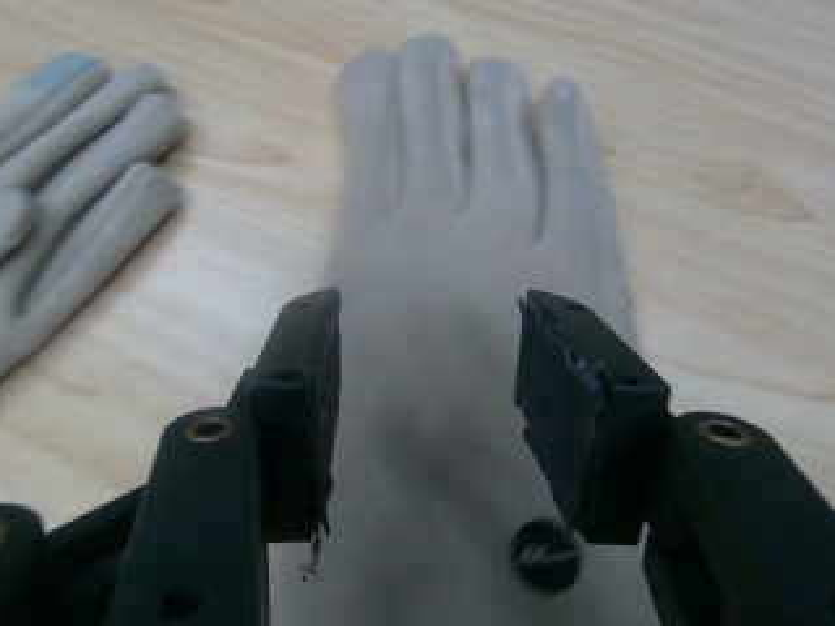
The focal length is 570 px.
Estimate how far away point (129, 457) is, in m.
0.14
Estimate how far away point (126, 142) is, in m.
0.17
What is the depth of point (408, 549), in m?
0.10
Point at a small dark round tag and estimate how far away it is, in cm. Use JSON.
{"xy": [544, 554], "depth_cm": 10.4}
